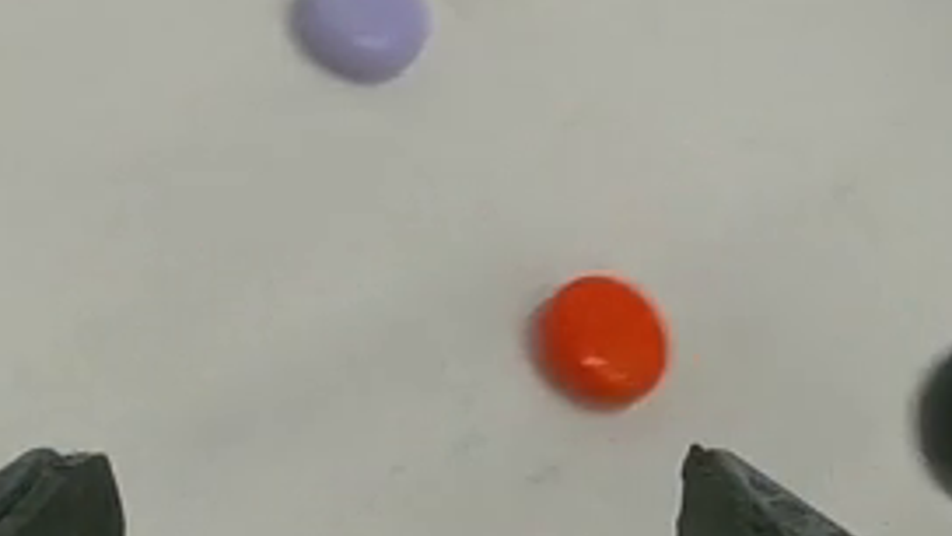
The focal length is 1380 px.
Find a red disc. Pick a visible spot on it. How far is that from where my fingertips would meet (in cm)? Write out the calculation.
Where the fingertips would meet: pixel (387, 478), depth ≈ 14.9 cm
Red disc: pixel (600, 334), depth ≈ 48.8 cm
Forward = object depth - fingertip depth = 48.8 - 14.9 = 33.9 cm
Right of the fingertips ≈ 7.6 cm
Down from the fingertips ≈ -1.0 cm
Distance = √(forward² + right² + down²) = √(33.9² + 7.6² + (-1.0)²) = 34.8 cm
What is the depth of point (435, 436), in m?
0.465
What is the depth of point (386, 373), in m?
0.470
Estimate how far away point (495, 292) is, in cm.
50.3
